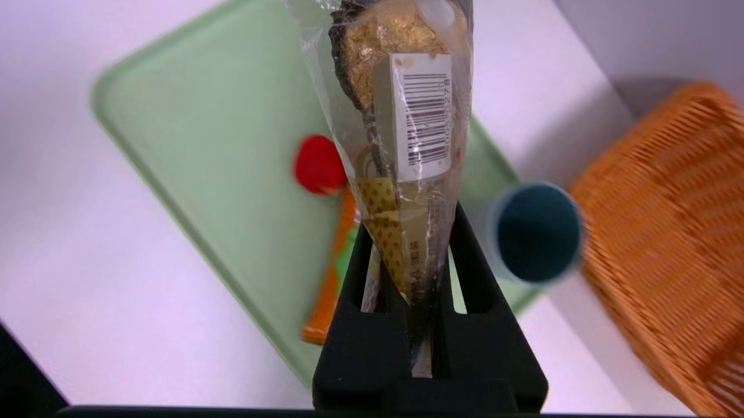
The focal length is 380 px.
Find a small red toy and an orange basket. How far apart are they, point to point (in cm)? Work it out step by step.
Small red toy: at (318, 166), depth ≈ 30.5 cm
Orange basket: at (660, 192), depth ≈ 39.2 cm
Gap across the image ≈ 34.5 cm
Depth gap = 39.2 - 30.5 = 8.7 cm
Total distance = √(gap across the image² + depth gap²) = √(34.5² + 8.7²) = 35.6 cm
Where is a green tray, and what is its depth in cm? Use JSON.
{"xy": [207, 111], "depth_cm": 32.1}
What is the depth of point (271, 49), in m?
0.337
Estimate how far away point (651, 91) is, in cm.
38.5
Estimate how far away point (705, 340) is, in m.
0.390
